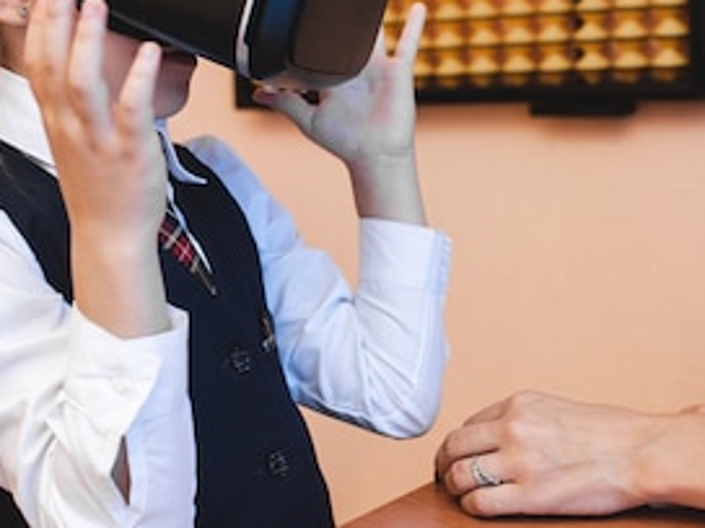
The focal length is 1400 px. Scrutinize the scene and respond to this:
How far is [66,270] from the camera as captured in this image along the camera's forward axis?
0.99m

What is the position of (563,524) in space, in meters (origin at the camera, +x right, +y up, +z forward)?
(0.14, -0.17, 0.93)

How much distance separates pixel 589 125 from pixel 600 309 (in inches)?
10.8

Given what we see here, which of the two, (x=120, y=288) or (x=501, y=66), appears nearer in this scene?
(x=120, y=288)

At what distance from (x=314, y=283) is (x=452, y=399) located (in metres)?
1.08

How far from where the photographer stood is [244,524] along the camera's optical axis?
1048 mm

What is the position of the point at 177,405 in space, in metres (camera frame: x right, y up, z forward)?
(-0.10, -0.08, 0.85)

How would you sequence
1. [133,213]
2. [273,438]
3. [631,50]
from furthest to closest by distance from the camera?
[631,50]
[273,438]
[133,213]

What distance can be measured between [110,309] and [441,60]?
138 centimetres

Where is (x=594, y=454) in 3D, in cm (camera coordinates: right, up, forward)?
(16, -13, 94)

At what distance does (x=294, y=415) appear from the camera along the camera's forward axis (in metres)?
1.13

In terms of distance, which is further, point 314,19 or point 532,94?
point 532,94

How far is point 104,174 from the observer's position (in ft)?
2.61

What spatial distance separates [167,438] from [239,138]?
1.64 meters

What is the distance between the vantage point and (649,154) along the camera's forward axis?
6.54 feet

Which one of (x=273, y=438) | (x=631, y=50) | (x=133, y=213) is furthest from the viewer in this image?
(x=631, y=50)

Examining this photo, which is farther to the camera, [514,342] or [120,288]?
[514,342]

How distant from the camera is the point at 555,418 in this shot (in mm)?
973

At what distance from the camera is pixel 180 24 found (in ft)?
2.67

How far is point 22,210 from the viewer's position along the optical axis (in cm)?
98

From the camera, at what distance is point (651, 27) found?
1.93m

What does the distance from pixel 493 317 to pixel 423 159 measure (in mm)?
275

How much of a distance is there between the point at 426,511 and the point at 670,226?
1.11 m
